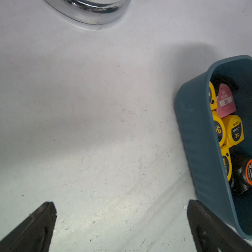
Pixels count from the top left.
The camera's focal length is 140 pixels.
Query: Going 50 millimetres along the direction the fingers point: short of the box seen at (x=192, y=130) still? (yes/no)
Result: yes
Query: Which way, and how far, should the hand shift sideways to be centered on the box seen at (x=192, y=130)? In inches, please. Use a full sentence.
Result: With respect to the gripper tips, the lateral displacement of the box seen at (x=192, y=130) is 4.3 inches to the right.
